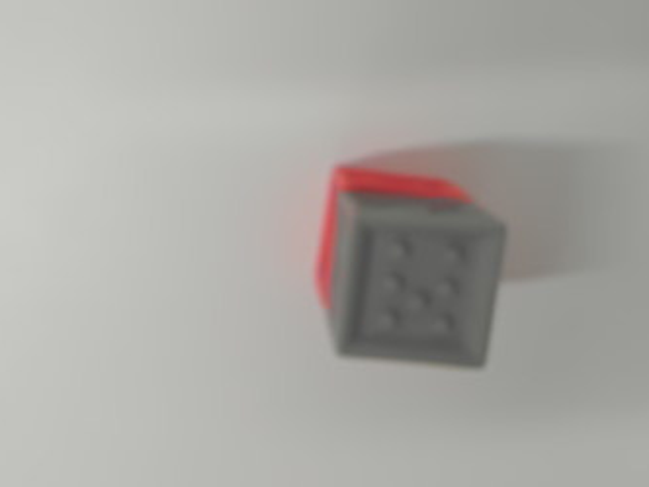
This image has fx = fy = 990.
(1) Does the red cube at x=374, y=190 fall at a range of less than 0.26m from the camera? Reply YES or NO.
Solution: NO.
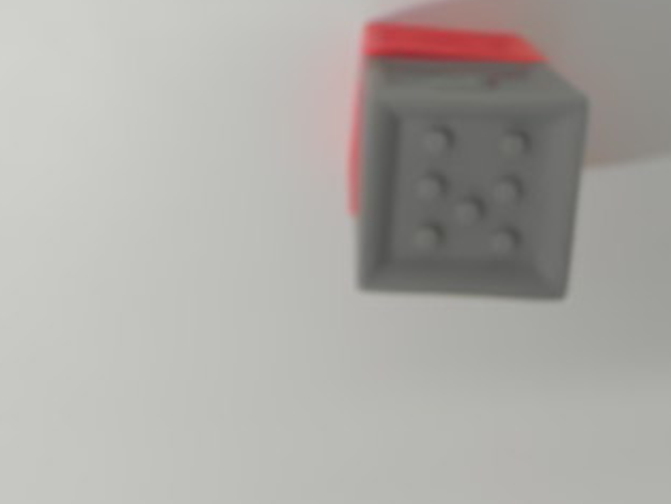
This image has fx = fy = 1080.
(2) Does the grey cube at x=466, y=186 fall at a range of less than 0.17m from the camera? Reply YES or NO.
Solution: NO.
